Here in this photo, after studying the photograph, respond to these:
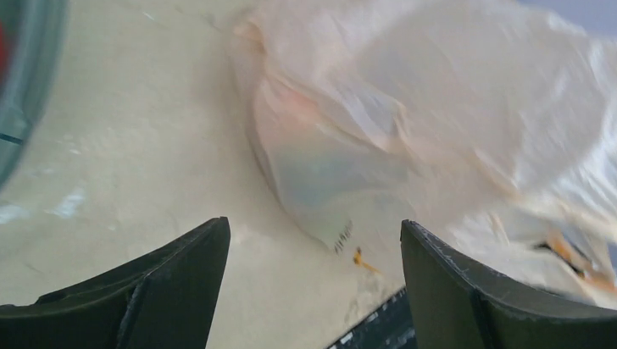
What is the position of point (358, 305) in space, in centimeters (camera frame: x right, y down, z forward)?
(6.4, 16.4, 45.4)

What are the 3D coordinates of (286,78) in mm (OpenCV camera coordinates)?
(-16, -72, 274)

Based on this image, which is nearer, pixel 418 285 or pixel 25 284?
pixel 418 285

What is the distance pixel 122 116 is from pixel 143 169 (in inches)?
1.78

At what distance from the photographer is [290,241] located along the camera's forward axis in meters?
0.392

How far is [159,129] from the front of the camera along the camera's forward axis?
31.2cm

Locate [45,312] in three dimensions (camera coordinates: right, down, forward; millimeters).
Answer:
(-40, 21, 59)

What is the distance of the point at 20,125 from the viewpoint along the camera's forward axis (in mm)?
194

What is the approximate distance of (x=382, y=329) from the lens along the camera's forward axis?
47.4 cm

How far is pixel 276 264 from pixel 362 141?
7.64 inches

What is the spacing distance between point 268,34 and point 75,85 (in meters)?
0.148

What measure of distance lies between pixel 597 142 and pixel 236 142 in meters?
0.281

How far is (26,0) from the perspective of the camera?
199 mm

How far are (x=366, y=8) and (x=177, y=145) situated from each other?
19.4cm

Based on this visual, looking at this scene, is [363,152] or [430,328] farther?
[363,152]

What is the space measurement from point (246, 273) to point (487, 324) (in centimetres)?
31.9

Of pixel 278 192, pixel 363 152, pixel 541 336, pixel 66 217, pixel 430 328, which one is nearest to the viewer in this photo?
pixel 541 336

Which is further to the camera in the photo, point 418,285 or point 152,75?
point 152,75

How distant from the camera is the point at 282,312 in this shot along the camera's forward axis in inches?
15.34

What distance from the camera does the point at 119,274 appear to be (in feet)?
0.300

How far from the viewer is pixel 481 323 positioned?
69 millimetres

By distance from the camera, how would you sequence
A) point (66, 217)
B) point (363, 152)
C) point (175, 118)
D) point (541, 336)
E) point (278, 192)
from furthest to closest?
point (278, 192) > point (175, 118) > point (66, 217) > point (363, 152) > point (541, 336)

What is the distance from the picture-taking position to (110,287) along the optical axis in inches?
3.19
